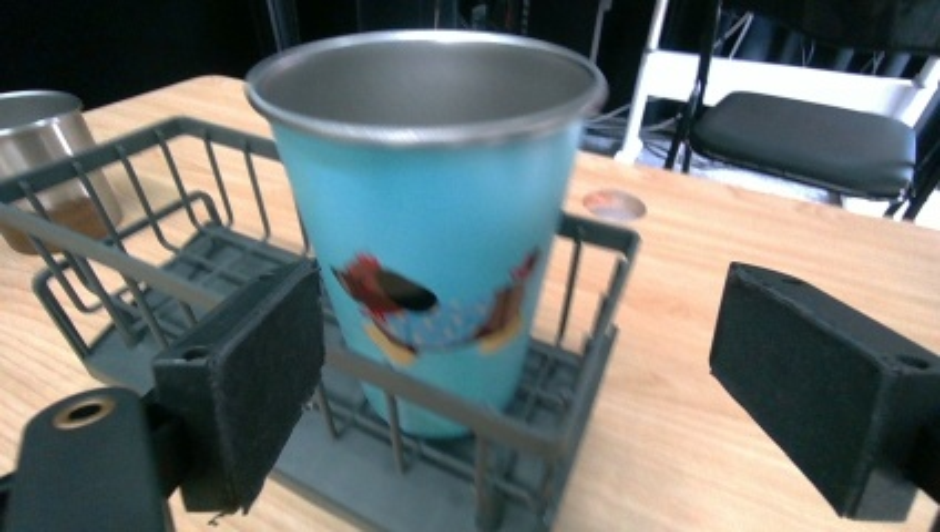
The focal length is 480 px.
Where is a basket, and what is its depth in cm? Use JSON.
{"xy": [174, 260], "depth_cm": 25.3}
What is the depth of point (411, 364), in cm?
13.7
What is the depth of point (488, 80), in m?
0.150
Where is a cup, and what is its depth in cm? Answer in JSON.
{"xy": [426, 118], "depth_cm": 15.8}
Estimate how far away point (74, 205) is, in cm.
31.1
